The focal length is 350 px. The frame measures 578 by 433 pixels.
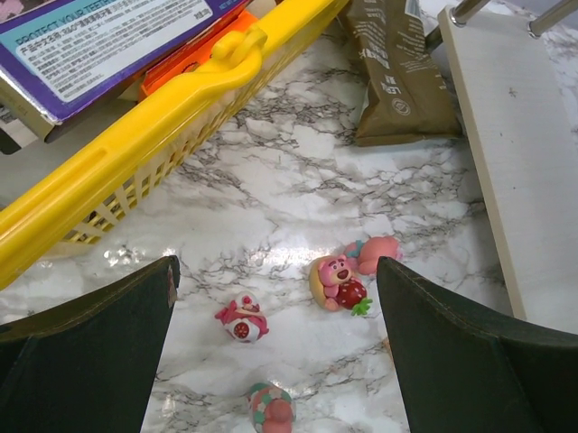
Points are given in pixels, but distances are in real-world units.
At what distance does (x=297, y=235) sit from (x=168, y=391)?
0.667 feet

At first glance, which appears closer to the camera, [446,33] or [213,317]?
[213,317]

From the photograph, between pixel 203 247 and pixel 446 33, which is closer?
pixel 203 247

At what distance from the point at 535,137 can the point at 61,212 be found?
577 millimetres

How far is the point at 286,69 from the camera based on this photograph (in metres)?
0.45

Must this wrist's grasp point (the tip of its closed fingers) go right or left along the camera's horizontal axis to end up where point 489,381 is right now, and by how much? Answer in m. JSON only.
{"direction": "right", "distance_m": 0.044}

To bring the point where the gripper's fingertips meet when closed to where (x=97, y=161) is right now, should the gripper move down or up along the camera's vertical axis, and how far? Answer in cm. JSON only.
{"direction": "up", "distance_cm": 4.0}

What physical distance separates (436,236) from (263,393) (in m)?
0.31

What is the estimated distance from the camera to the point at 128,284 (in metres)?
0.11

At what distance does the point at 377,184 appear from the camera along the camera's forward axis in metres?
0.46

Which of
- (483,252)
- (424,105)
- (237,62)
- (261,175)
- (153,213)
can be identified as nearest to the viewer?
(237,62)

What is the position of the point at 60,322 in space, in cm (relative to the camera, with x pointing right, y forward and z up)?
(-5.3, 8.1, -2.3)

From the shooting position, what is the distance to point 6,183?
226 millimetres

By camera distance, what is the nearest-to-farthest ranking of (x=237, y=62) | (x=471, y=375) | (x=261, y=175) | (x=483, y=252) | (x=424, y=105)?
(x=471, y=375), (x=237, y=62), (x=261, y=175), (x=424, y=105), (x=483, y=252)

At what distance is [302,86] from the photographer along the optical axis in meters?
0.45

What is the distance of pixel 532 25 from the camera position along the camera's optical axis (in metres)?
0.54

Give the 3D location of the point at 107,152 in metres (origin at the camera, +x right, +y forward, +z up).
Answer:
(-0.065, 0.124, 0.024)

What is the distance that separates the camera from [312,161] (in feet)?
1.42

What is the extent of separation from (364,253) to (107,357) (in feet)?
1.05

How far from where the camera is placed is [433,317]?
0.09 metres

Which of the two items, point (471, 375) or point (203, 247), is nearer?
point (471, 375)

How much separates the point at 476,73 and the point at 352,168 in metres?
0.22

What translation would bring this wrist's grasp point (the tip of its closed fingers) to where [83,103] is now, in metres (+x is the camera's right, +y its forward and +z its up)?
(-0.100, 0.030, 0.079)

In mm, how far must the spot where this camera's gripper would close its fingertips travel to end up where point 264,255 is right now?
241

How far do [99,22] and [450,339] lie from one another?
0.22 metres

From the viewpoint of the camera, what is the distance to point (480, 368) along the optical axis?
0.07 meters

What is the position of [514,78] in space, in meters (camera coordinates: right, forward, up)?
(0.321, 0.504, 0.205)
